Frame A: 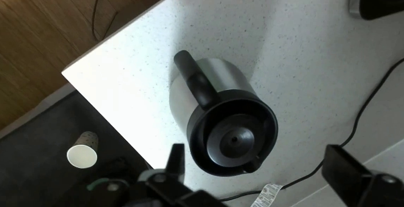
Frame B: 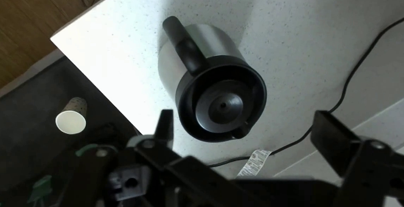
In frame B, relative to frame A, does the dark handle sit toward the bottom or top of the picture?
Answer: top
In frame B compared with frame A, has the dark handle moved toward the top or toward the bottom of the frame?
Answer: toward the top
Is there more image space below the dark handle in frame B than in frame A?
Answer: yes
